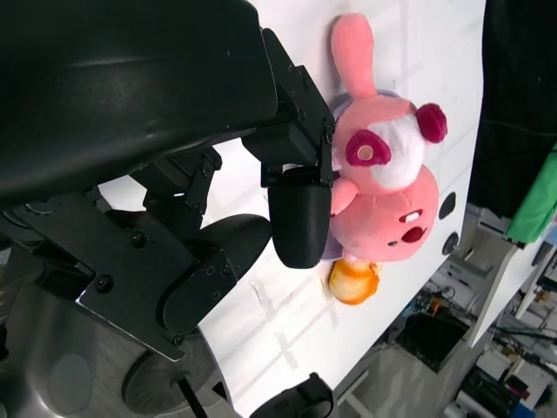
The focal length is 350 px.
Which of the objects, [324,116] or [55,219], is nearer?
[55,219]

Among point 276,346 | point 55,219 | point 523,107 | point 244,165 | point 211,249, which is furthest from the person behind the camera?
point 523,107

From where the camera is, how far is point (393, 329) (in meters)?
1.43

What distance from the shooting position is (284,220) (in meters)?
0.14

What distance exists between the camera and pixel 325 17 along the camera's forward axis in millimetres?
292

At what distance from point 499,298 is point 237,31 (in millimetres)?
1517

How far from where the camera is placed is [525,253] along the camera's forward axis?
117.8cm

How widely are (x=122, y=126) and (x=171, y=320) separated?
53mm

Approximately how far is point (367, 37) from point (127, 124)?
0.926ft

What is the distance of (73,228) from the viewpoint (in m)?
0.07

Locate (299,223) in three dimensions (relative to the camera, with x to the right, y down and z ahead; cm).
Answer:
(0.6, 0.6, 13.5)

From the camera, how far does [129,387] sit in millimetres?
1153

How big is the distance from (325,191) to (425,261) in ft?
2.17

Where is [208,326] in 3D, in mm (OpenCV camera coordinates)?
(-78, 124, 361)

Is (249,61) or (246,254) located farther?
(246,254)

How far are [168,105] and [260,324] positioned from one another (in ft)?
1.28

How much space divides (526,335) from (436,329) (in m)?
0.66

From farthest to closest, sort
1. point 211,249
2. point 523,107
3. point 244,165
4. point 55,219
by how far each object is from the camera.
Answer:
point 523,107 → point 244,165 → point 211,249 → point 55,219

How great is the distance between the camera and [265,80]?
9.0cm

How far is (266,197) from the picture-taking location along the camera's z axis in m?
0.33

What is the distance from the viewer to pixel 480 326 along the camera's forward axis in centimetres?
132.6

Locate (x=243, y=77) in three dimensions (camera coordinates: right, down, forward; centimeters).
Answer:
(-1.0, -3.2, 8.3)

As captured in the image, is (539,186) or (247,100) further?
(539,186)
